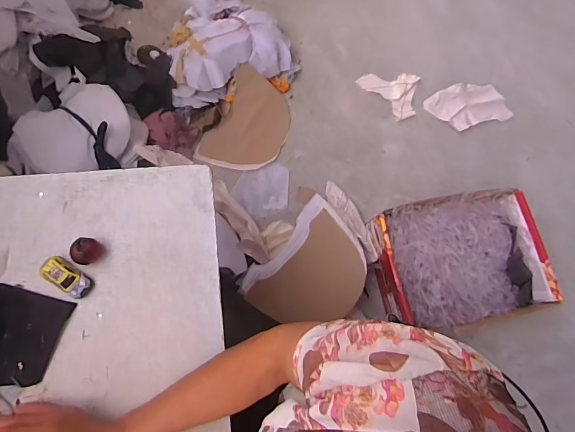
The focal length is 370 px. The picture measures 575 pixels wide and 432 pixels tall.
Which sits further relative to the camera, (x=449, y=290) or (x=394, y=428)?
(x=449, y=290)

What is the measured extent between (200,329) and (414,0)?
1.217 metres

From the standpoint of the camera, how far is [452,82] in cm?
112.7

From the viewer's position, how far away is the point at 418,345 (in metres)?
0.242

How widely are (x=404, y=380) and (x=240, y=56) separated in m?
0.915

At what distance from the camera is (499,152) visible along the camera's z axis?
1097 mm

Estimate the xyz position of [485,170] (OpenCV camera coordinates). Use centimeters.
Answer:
(58.2, -13.5, 109.4)

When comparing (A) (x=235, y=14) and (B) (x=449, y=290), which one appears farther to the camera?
(A) (x=235, y=14)

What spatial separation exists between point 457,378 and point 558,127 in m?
1.167

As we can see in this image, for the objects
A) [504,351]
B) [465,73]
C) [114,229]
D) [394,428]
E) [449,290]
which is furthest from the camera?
[465,73]

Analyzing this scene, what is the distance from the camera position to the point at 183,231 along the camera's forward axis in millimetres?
498

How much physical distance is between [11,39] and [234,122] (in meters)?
0.564

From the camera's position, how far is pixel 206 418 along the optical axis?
1.326ft

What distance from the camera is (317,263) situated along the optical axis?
838 millimetres

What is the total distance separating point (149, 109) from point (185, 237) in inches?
21.75

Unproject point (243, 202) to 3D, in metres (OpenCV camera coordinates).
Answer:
(-0.119, -0.037, 0.972)

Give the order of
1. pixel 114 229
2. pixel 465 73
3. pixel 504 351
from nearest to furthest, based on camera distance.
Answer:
pixel 114 229 → pixel 504 351 → pixel 465 73

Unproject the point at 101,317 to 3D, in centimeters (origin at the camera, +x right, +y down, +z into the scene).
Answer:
(-23.6, 12.8, 45.6)

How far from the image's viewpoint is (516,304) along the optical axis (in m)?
0.866

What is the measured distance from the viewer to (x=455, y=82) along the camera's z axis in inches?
44.32

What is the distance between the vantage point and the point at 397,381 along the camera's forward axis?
0.228 metres

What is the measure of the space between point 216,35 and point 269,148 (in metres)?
0.323

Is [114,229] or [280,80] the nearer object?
[114,229]
